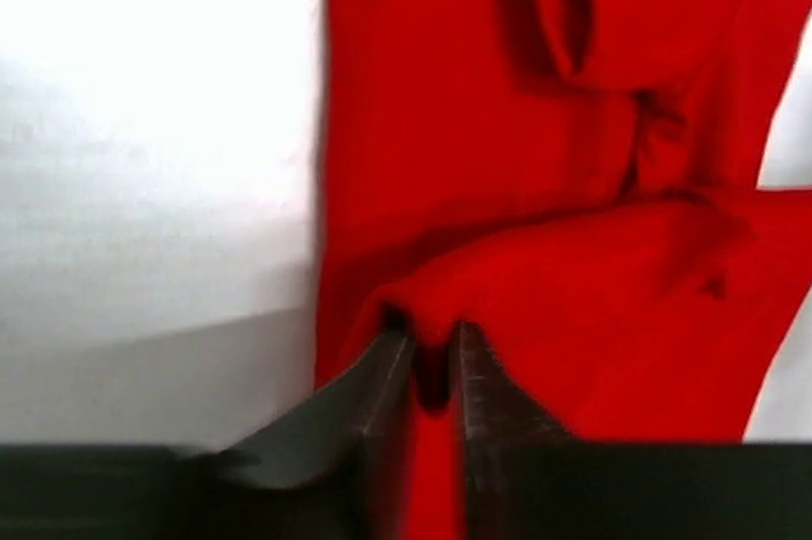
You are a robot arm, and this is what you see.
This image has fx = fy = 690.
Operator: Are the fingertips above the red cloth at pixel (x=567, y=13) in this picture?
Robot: No.
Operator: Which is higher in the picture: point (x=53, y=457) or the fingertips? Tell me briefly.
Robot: In the picture, the fingertips appear higher than point (x=53, y=457).
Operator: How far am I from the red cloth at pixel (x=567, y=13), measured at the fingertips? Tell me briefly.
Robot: About 9.9 cm straight-line.
